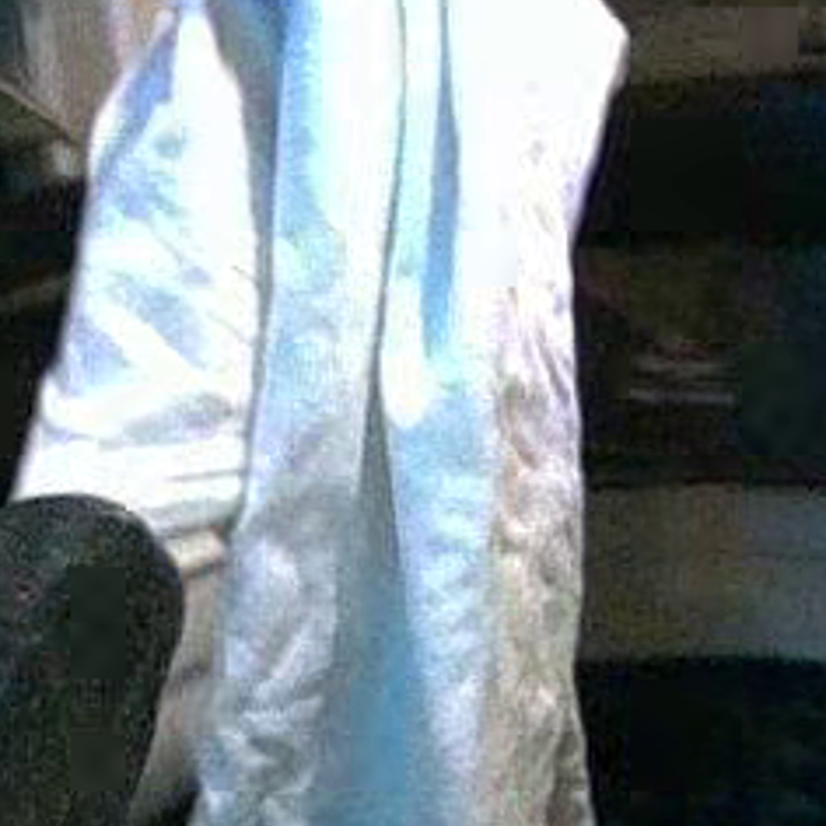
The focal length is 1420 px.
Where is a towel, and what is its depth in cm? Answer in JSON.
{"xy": [320, 316], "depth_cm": 32.2}
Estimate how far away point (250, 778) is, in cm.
34.9
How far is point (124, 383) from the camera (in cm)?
31.7
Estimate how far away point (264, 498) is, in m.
0.327
